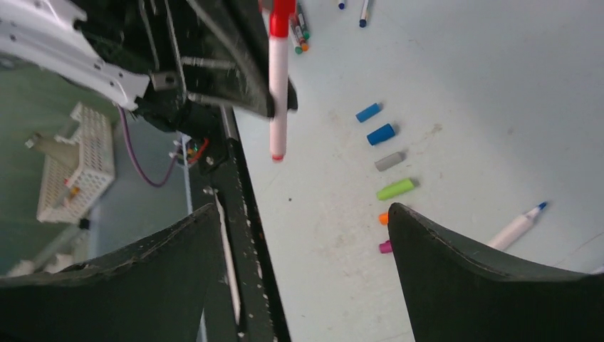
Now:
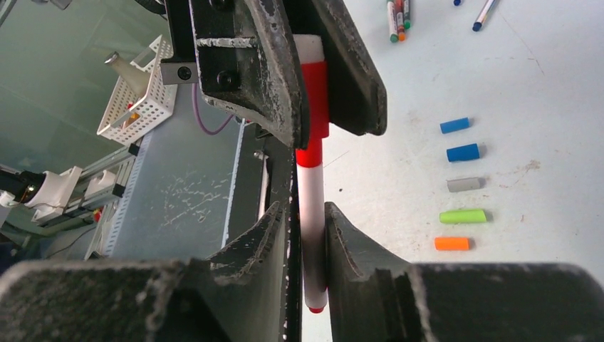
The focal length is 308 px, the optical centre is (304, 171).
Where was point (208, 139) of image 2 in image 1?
[156, 191]
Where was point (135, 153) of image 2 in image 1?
[87, 227]
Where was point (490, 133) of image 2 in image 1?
[397, 111]
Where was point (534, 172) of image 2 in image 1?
[439, 133]
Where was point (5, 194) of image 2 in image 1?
out of view
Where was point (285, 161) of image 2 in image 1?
[233, 189]
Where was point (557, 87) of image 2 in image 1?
[436, 58]
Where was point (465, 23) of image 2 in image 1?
[352, 23]
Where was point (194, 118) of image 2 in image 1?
[137, 174]
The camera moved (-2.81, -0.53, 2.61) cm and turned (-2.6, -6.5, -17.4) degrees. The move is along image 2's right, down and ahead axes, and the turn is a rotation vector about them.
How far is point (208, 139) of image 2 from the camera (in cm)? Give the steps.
Match in image 1: (156, 191)
Lens distortion: small
With the camera's turn undone = (156, 191) rotated by (2.6, 6.5, 17.4) degrees = (199, 139)
Shift in x = 199 - 208 = -9 px, too small to triangulate
Estimated depth ~ 64.7 cm
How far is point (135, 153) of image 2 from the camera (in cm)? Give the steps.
Match in image 1: (87, 227)
Lens distortion: small
With the camera's turn undone = (87, 227) rotated by (2.6, 6.5, 17.4) degrees = (132, 152)
Shift in x = 132 - 135 = -3 px, too small to triangulate
Estimated depth ~ 80.7 cm
